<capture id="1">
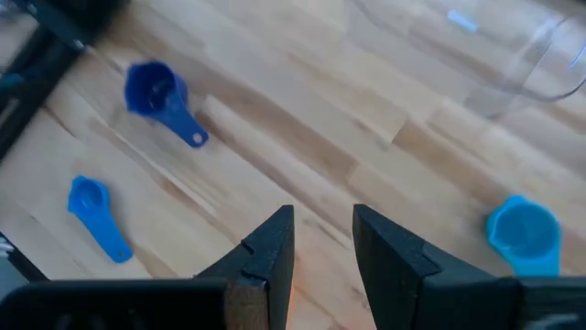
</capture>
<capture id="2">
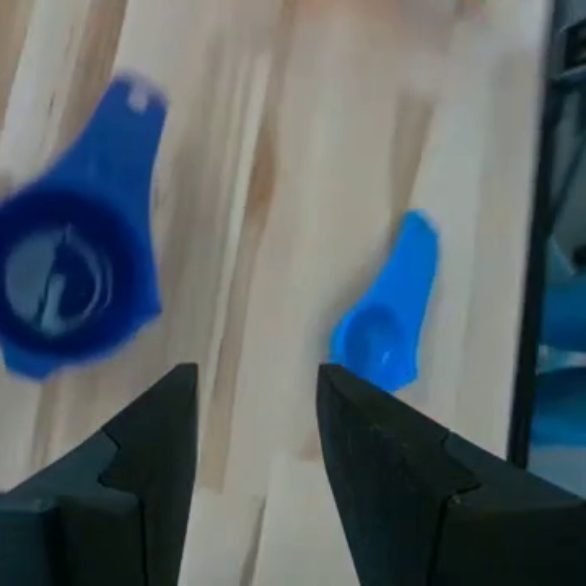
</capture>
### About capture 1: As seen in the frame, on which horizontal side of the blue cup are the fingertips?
Left

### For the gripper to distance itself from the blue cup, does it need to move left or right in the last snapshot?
Right

